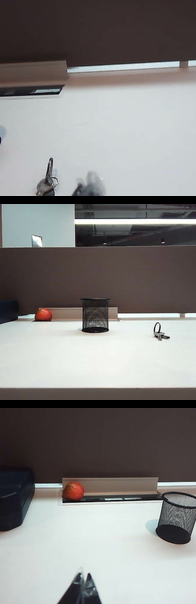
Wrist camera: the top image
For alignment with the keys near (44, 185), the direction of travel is left.
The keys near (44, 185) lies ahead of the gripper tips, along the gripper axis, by 18 cm.
